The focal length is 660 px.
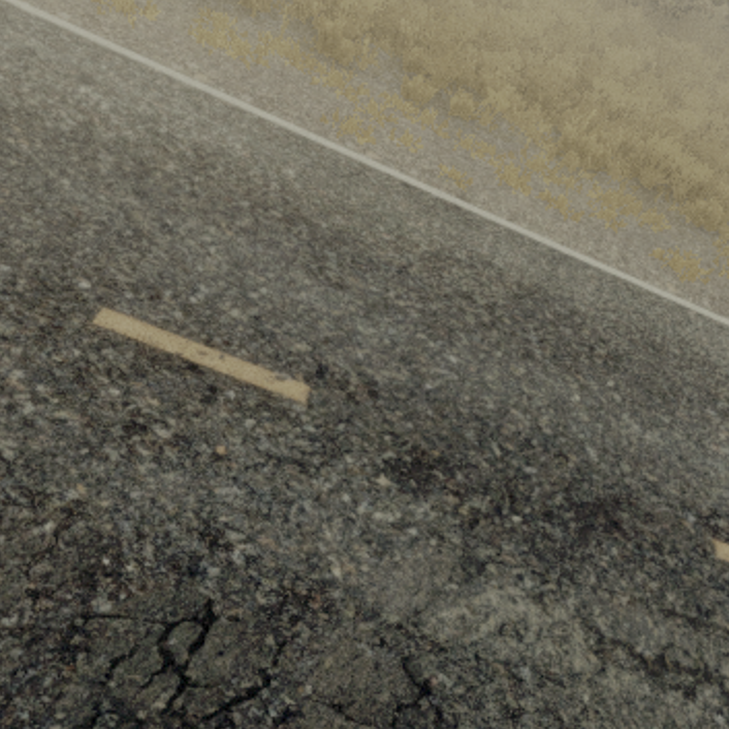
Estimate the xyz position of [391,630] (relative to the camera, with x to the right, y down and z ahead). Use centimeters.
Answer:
(16, 160, 374)

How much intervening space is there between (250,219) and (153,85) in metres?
2.07

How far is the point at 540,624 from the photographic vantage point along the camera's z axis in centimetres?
409

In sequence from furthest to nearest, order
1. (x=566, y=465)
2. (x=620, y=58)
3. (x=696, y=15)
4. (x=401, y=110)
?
(x=696, y=15)
(x=620, y=58)
(x=401, y=110)
(x=566, y=465)

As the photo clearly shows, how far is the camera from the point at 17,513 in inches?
139

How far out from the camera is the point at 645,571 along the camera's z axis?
468cm

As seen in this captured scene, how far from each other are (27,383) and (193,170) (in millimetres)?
2795

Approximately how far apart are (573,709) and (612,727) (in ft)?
0.92

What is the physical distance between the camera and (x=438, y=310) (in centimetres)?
598

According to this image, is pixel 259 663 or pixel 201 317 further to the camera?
pixel 201 317

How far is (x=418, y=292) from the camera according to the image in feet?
19.9

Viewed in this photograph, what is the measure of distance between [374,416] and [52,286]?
7.79 ft

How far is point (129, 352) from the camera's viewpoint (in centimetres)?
451

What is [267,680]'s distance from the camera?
11.0 ft

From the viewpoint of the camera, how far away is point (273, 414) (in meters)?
4.55

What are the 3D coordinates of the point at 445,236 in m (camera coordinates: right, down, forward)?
(0.82, -1.23, 6.93)

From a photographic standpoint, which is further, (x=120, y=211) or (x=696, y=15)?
(x=696, y=15)

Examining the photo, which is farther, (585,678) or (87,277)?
(87,277)

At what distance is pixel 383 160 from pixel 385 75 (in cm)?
220

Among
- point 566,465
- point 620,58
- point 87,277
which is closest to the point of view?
point 87,277

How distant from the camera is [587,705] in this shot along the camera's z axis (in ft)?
12.5

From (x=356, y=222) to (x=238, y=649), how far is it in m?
4.27

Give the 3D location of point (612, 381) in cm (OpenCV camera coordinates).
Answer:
(232, 19, 617)
